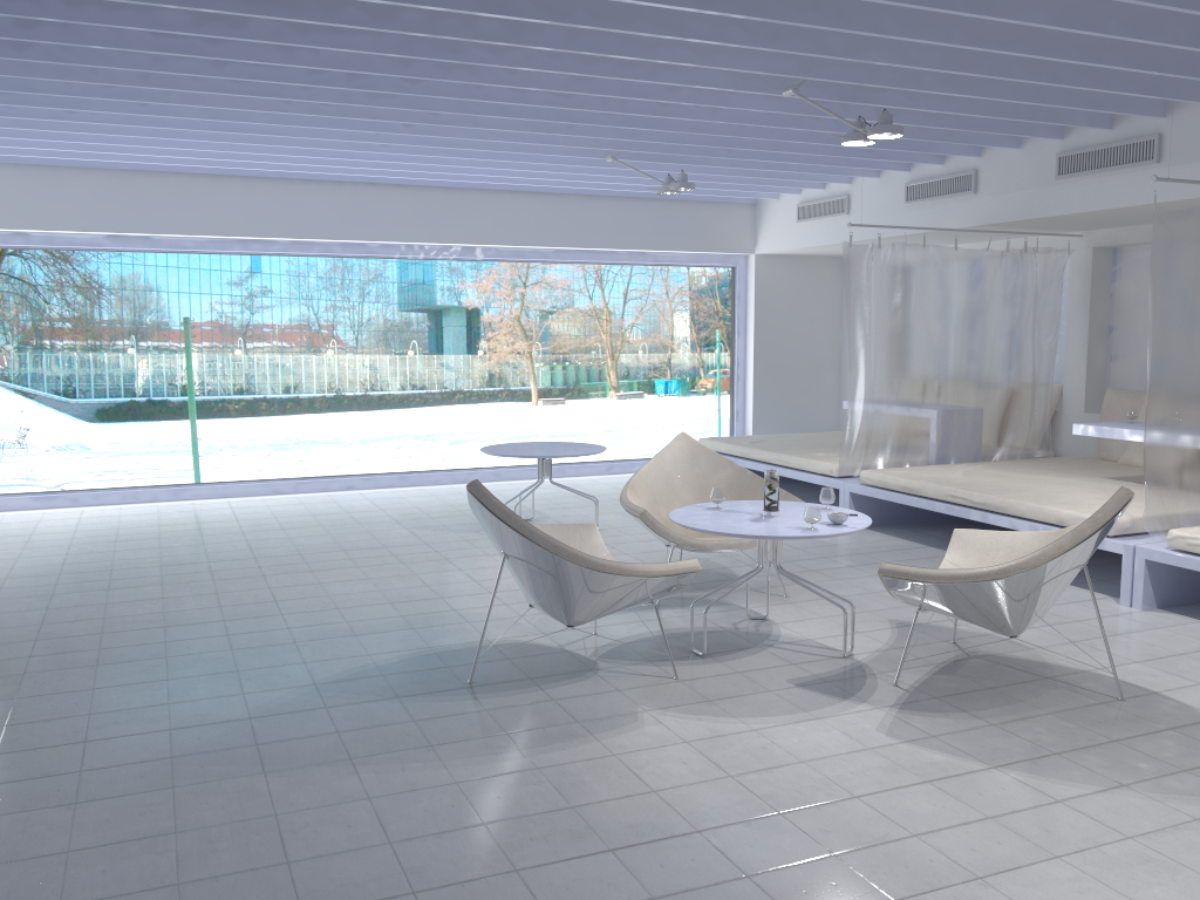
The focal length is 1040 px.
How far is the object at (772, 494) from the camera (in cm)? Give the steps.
Edges: (771, 468), (771, 513)
Actual size ≈ 18.3 cm
Size in pixels = 513 - 468 = 45 px
Depth = focal length * actual size / size in pixels = 1040 * 18.3 / 45 = 422.9 cm
